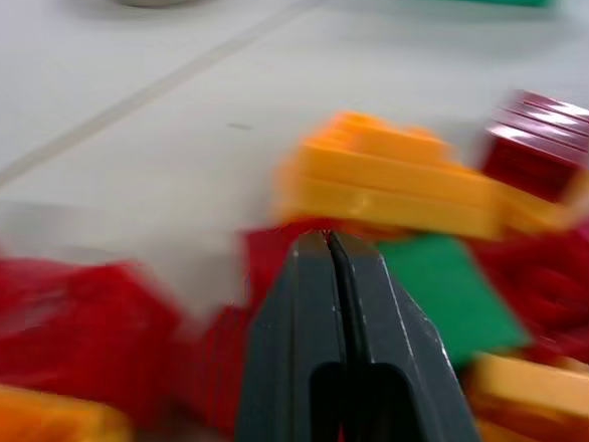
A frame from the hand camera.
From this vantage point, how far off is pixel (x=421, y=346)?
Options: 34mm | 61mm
61mm
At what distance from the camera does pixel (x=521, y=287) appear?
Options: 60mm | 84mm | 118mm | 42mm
118mm
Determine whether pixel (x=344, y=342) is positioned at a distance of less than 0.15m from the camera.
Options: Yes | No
Yes
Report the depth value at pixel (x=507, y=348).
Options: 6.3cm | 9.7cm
9.7cm
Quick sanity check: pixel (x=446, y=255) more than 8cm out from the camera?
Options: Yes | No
Yes
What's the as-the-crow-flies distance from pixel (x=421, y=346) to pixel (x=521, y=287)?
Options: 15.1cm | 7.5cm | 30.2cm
7.5cm
